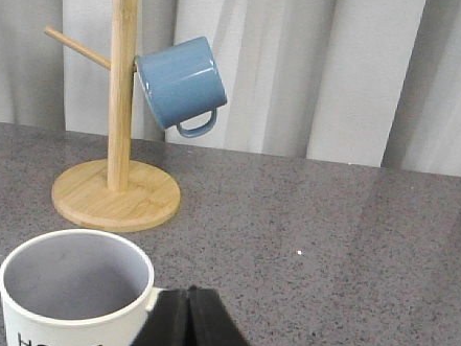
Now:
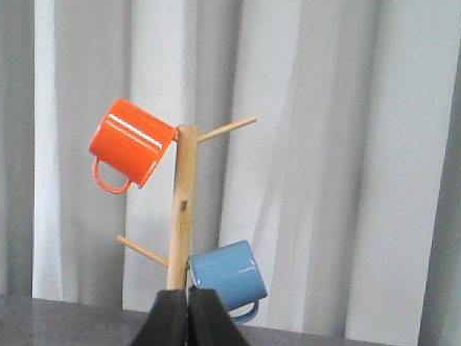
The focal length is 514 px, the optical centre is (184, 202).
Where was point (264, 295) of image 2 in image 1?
[224, 102]
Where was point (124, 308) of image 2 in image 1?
[68, 130]
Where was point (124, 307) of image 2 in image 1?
[68, 128]
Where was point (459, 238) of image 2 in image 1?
[442, 44]
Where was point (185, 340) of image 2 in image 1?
on the gripper
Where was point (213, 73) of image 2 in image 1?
out of view
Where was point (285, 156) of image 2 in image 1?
out of view
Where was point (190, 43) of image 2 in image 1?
out of view
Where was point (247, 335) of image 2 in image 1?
[203, 156]
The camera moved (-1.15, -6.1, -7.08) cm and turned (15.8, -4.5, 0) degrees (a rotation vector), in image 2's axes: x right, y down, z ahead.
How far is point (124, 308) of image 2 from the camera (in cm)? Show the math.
In image 1: (68, 130)
Lens distortion: small
Without the rotation = (68, 130) rotated by (-15.8, 4.5, 0) degrees = (110, 273)
Parallax in y = 273 - 308 = -35 px
Pixels from centre = 273 - 202 = 71 px
Depth = (focal length * move down - pixels from centre * move ahead) / parallax = (514 * (-6.1) - 71 * (-7.08)) / (-35) = (-3135.4 - (-502.68)) / (-35) = -2632.72 / (-35) = 75.2 cm
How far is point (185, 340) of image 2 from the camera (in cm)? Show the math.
In image 1: it moves with the camera, so can't triangulate
Depth: about 9.3 cm
